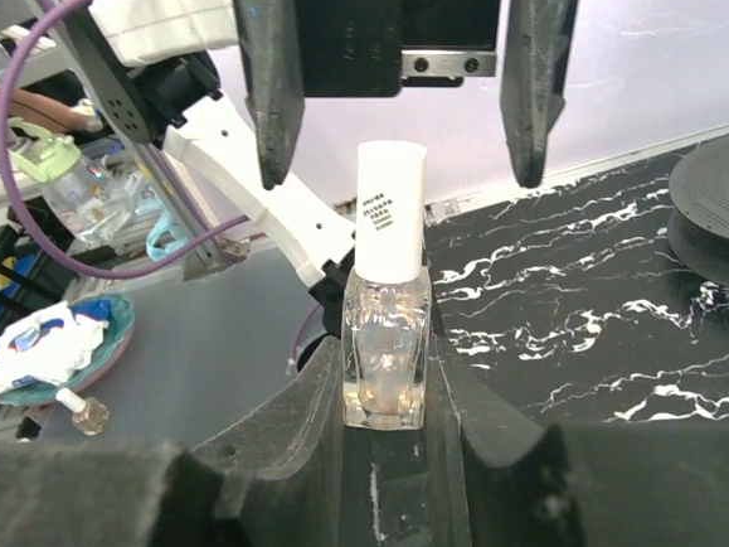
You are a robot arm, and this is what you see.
(1) Which of the point at (550, 25) or the point at (644, 97) is the shorter distance from the camera? Answer in a sentence.
Solution: The point at (550, 25) is nearer.
(2) Find the depth of the point at (207, 168). Answer in a sentence.
Solution: It's 51.0cm away.
(3) How far back from the lens is the point at (471, 122)? Answer in a sentence.
Solution: It's roughly 80.5cm from the lens.
(4) What distance is there between the point at (207, 168) and the point at (471, 122)? Answer in a sentence.
Solution: The distance is about 44.2cm.
(5) What's the depth of the point at (93, 310) in this frame? Tell me briefly.
Solution: 80.1cm, roughly.
(6) Could you estimate how far the point at (165, 356) is from the camera? Answer in a sentence.
Solution: I'd say 75.1cm.
